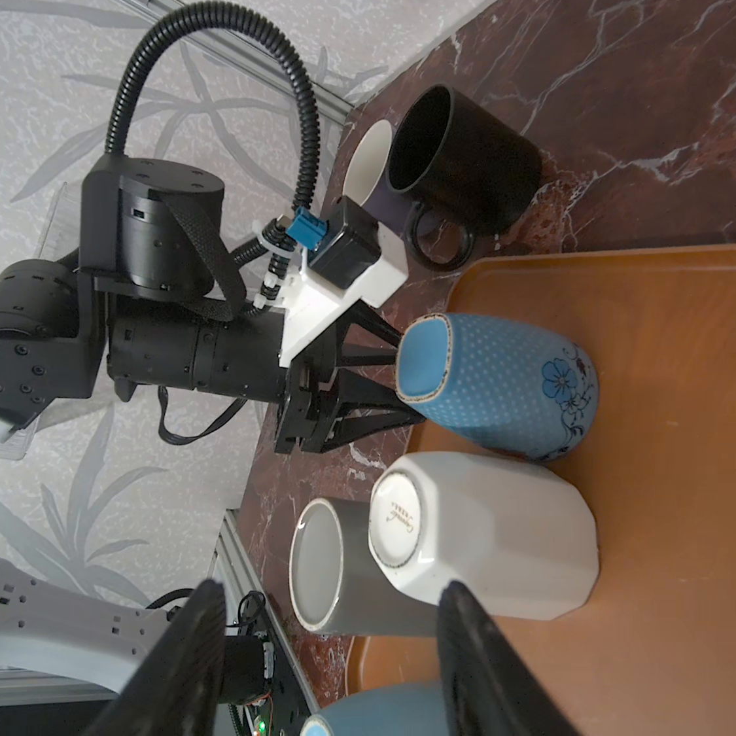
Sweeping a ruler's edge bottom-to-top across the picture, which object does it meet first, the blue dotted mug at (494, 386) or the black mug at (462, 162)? The blue dotted mug
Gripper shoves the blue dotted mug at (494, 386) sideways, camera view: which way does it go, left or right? Right
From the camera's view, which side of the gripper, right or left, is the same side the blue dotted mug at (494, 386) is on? Right
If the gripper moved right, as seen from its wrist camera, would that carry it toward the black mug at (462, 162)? Yes
